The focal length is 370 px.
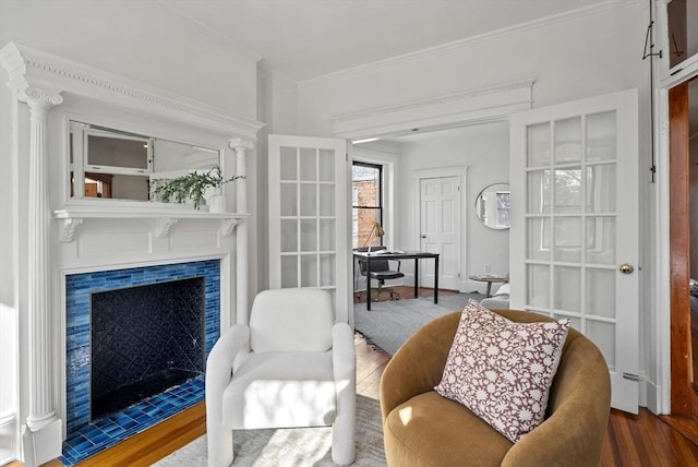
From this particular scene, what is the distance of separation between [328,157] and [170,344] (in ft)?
6.90

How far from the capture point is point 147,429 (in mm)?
2158

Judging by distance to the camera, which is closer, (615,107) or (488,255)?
(615,107)

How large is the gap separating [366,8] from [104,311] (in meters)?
2.69

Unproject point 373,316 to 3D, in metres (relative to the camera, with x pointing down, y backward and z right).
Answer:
(1.06, -4.69, 0.31)

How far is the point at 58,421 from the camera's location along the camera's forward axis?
192 centimetres

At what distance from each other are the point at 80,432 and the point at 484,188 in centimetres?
584

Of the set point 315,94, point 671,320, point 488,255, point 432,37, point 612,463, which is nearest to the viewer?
point 612,463

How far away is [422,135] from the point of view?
6250 mm

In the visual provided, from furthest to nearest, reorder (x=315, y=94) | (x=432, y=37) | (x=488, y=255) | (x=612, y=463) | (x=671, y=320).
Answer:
(x=488, y=255), (x=315, y=94), (x=432, y=37), (x=671, y=320), (x=612, y=463)

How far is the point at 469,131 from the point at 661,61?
3669 mm

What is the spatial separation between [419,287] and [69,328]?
553 cm

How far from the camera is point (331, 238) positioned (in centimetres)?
357

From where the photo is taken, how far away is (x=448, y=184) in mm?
6539

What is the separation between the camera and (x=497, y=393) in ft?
4.60

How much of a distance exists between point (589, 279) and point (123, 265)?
3.01 meters

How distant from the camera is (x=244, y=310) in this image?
300cm

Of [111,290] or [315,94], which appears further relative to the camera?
[315,94]

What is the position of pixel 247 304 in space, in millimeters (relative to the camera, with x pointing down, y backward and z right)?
(588, -3043, -840)

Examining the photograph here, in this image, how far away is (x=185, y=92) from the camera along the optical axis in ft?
8.73

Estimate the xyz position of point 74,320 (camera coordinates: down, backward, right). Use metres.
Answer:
(0.49, -2.08, -1.54)

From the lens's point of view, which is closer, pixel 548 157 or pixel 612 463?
pixel 612 463

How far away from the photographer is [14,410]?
6.08 ft
